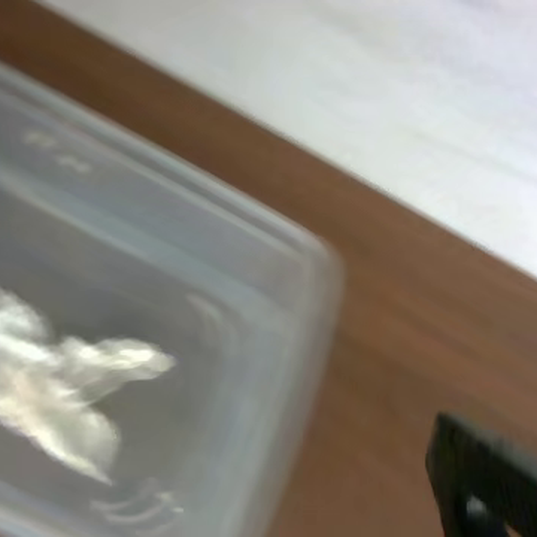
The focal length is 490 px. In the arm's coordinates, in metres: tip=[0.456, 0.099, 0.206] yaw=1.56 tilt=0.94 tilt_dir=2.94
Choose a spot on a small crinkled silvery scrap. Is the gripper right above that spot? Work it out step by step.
Small crinkled silvery scrap: pixel (33, 379)
Where the gripper would land: (112, 484)
Gap right in the image: about -0.051 m
Gap up in the image: about 0.052 m
Image right, in the arm's axes = (cos(yaw), sin(yaw)) = (cos(1.56), sin(1.56)) = (0.011, 1.000)
Image up, in the arm's axes = (-sin(yaw), cos(yaw)) = (-1.000, 0.011)
Move = gap right * image right + gap up * image up = -0.051 * (0.011, 1.000) + 0.052 * (-1.000, 0.011) = (-0.053, -0.050) m
Target = tip + move = (0.456, 0.099) + (-0.053, -0.050) = (0.403, 0.049) m
Distance to move = sqrt((-0.053)^2 + (-0.050)^2) = 0.073 m
Lined up (within 0.02 m)? 0.073 >= 0.02, so no
